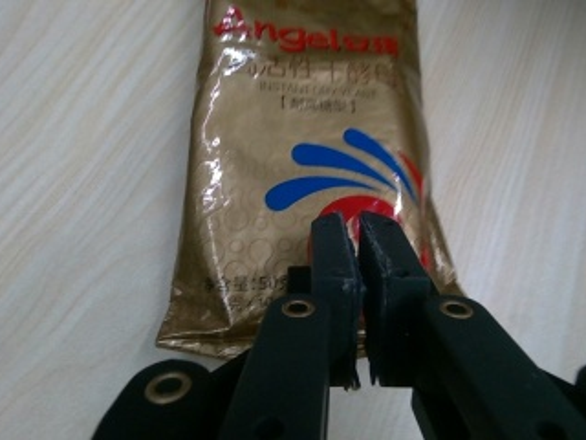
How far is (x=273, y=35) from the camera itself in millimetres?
137

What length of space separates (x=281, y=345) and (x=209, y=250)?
6.1 centimetres

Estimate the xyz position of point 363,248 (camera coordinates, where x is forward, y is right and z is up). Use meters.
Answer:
(0.090, 0.016, -0.006)

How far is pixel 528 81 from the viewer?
174 millimetres

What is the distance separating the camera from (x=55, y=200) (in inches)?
5.68

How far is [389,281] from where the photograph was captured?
0.073 meters

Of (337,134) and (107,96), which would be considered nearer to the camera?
(337,134)

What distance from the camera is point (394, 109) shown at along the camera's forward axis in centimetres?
13.5

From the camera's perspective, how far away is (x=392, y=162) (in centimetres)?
12.8

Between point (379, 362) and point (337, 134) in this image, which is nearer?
point (379, 362)

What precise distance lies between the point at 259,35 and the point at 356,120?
44 mm

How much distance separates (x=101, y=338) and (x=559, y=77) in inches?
8.47

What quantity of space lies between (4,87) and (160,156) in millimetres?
69

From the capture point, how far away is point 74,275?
135 mm

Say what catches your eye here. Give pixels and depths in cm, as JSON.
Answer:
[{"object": "packet", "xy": [314, 120], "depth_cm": 12.9}]

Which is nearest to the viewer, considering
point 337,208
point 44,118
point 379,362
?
point 379,362

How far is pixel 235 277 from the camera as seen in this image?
115mm

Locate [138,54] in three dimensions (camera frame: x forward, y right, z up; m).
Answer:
(0.170, -0.064, 0.069)
